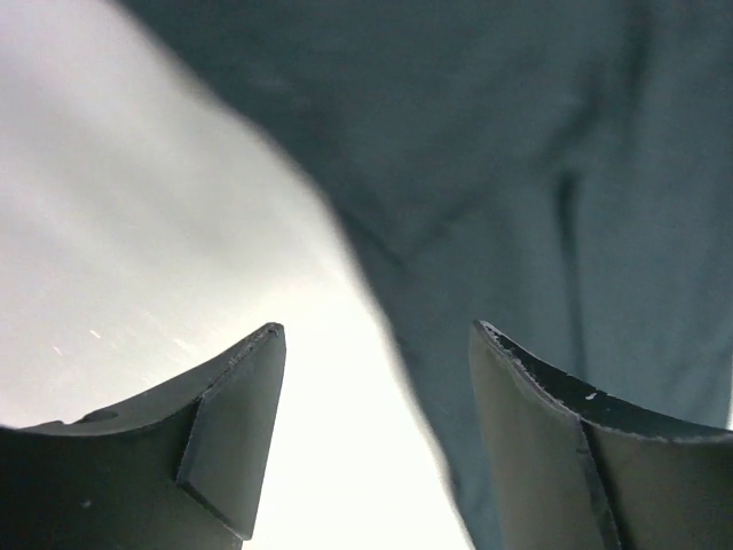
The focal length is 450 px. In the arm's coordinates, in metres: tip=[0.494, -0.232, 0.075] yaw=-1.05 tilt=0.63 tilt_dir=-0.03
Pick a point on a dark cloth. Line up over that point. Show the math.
Dark cloth: pixel (520, 160)
Going straight down, the gripper lands at: (333, 280)
Gap right in the picture ~ 0.091 m
Gap up in the picture ~ 0.048 m
Picture right, in the arm's axes = (cos(yaw), sin(yaw)) = (cos(-1.05), sin(-1.05)) = (0.498, -0.867)
Picture up, in the arm's axes = (-sin(yaw), cos(yaw)) = (0.867, 0.498)
Move = gap right * picture right + gap up * picture up = 0.091 * (0.498, -0.867) + 0.048 * (0.867, 0.498) = (0.087, -0.055) m
Target = tip + move = (0.494, -0.232) + (0.087, -0.055) = (0.581, -0.287) m
Length of the move = sqrt(0.087**2 + (-0.055)**2) = 0.103 m
Already lined up (within 0.02 m)? 0.103 >= 0.02, so no
